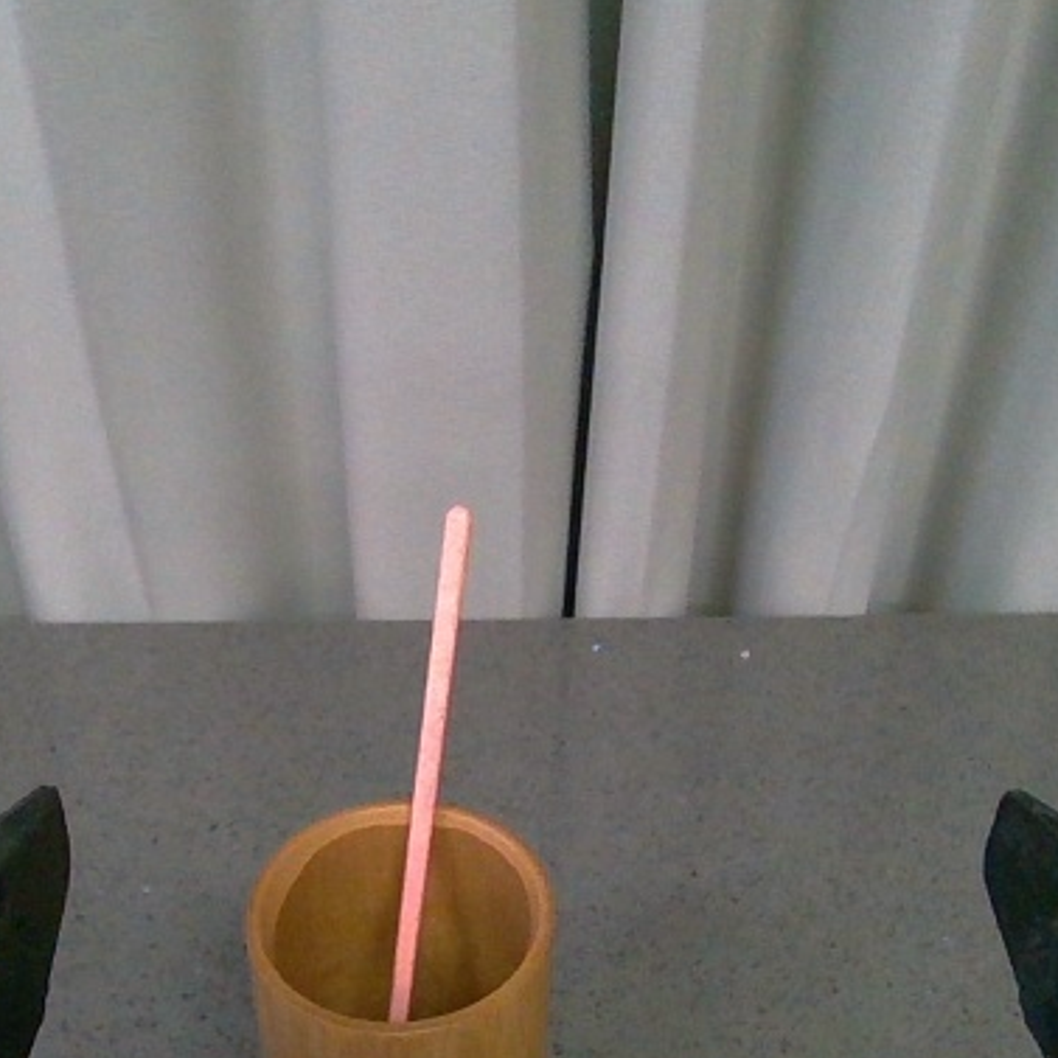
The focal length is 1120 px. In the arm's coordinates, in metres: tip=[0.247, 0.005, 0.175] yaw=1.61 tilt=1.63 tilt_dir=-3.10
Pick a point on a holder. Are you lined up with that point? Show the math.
Holder: pixel (399, 1034)
Going straight down, the gripper lands: below the image
Offset right in the image ≈ -0.016 m
Offset up in the image ≈ 0.107 m
Image right, in the arm's axes = (cos(yaw), sin(yaw)) = (cos(1.61), sin(1.61)) = (-0.039, 0.999)
Image up, in the arm's axes = (-sin(yaw), cos(yaw)) = (-0.999, -0.039)
Move = offset right · image right + offset up · image up = -0.016 · (-0.039, 0.999) + 0.107 · (-0.999, -0.039) = (-0.106, -0.020) m
Target = tip + move = (0.247, 0.005) + (-0.106, -0.020) = (0.141, -0.015) m
Distance to move = √((-0.106)² + (-0.020)²) = 0.108 m
Lined up (within 0.02 m)? 0.108 ≥ 0.02, so no
